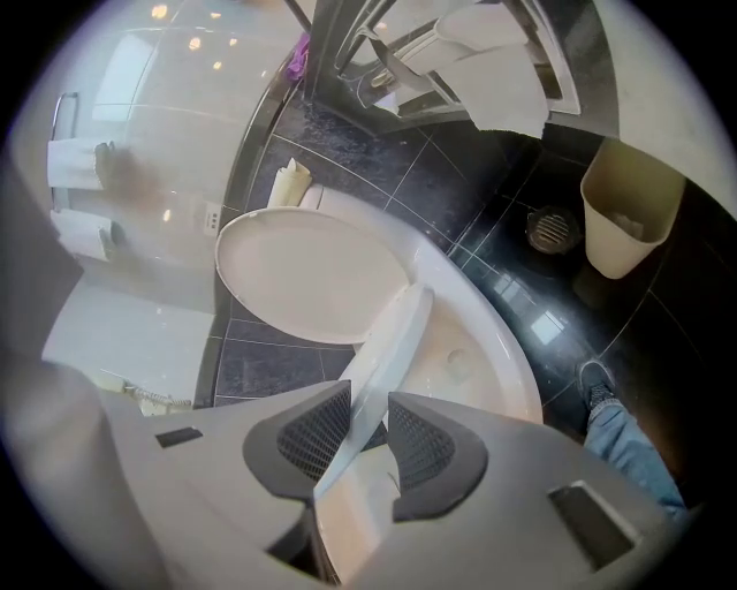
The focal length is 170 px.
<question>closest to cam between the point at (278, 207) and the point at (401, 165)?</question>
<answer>The point at (278, 207) is in front.</answer>
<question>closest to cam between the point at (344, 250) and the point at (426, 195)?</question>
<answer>The point at (344, 250) is in front.</answer>
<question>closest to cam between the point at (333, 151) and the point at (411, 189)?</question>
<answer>The point at (333, 151) is in front.</answer>
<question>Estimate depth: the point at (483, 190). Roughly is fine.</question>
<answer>Close to 60 centimeters.</answer>
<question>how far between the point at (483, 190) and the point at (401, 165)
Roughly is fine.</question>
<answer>Just about 41 centimeters.</answer>
